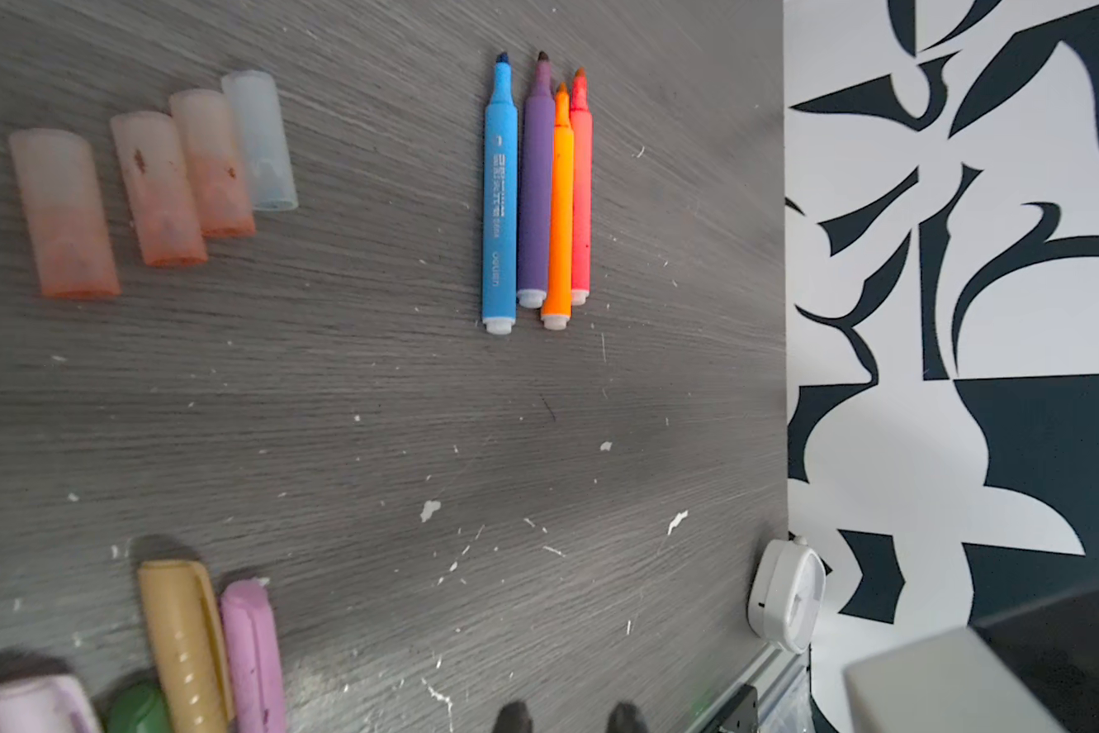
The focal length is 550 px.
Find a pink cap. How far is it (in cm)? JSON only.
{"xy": [243, 605], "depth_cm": 16.8}
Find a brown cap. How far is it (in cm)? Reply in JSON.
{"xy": [177, 592], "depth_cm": 15.4}
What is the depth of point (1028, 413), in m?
0.56
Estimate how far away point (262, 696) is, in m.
0.17
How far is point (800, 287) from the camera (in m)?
0.69
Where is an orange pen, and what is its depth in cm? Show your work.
Location: (557, 295)
Edge pixels: (554, 330), (569, 116)
Apparent size = sqrt((569 - 554)^2 + (330 - 116)^2) = 215 px
True size ≈ 10.7 cm
Distance = focal length * true size / apparent size = 550 * 10.7 / 215 = 27.4 cm
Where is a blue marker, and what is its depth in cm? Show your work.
Location: (503, 109)
Edge pixels: (498, 334), (502, 53)
Apparent size = sqrt((502 - 498)^2 + (334 - 53)^2) = 281 px
True size ≈ 12.4 cm
Distance = focal length * true size / apparent size = 550 * 12.4 / 281 = 24.3 cm
